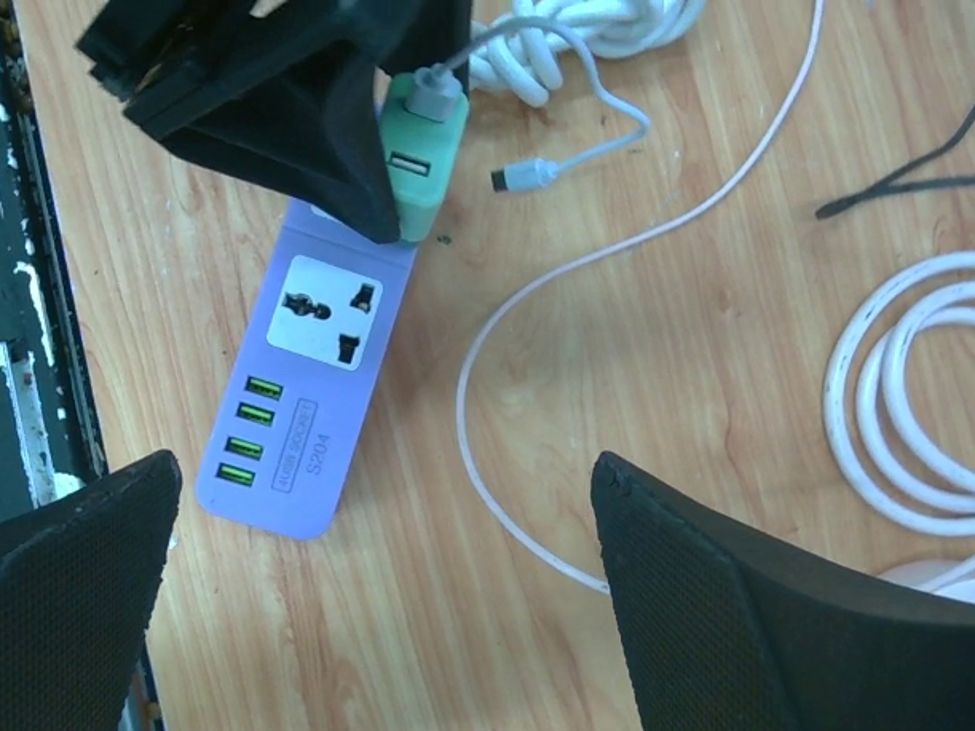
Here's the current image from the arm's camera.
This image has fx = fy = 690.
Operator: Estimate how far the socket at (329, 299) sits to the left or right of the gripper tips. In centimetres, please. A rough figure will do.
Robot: Left: 2 cm.
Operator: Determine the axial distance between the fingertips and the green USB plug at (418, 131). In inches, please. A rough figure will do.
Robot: 4 in.
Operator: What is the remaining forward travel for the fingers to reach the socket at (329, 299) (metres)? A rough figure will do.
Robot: 0.09 m.
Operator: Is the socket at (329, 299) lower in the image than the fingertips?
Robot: No.
